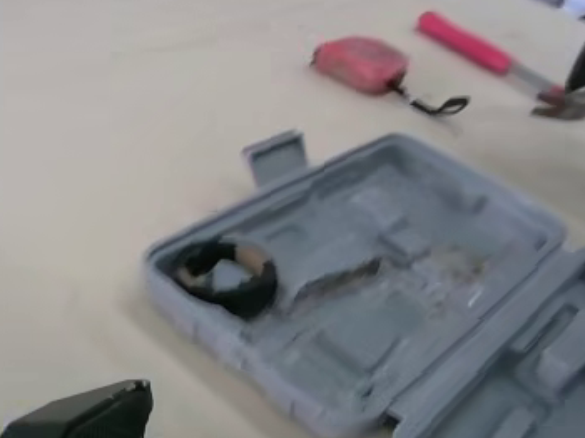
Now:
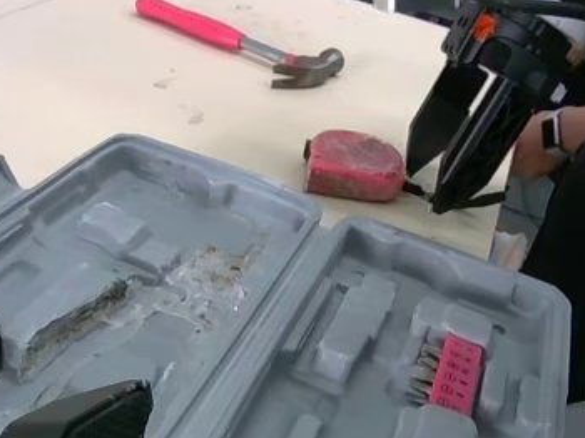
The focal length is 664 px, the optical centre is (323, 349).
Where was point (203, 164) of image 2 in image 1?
[462, 173]
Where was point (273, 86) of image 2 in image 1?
[534, 112]
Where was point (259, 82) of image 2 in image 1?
[522, 107]
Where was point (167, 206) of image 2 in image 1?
[424, 203]
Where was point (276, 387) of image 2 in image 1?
[496, 380]
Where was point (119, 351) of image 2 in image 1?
[366, 315]
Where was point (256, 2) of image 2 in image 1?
[530, 32]
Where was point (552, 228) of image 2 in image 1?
out of view
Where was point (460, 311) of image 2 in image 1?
out of view
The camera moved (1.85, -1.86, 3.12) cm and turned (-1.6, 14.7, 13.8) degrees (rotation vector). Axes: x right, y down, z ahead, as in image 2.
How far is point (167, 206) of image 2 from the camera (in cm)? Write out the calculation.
In image 1: (424, 203)
Lens distortion: small
Without the rotation = (424, 203) rotated by (1.6, -14.7, -13.8) degrees = (214, 184)
Parallax in x = 214 - 167 = 47 px
Pixels from centre = 214 - 323 = -109 px
Depth = (focal length * move right - pixels from centre * move ahead) / parallax = (664 * 1.85 - (-109) * 3.12) / 47 = (1228.4 - (-340.08)) / 47 = 1568.48 / 47 = 33.4 cm
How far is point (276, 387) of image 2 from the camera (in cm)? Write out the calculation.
In image 1: (496, 380)
Lens distortion: small
Without the rotation = (496, 380) rotated by (1.6, -14.7, -13.8) degrees = (324, 340)
Parallax in x = 324 - 276 = 48 px
Pixels from centre = 324 - 323 = 1 px
Depth = (focal length * move right - pixels from centre * move ahead) / parallax = (664 * 1.85 - 1 * 3.12) / 48 = (1228.4 - 3.12) / 48 = 1225.28 / 48 = 25.5 cm
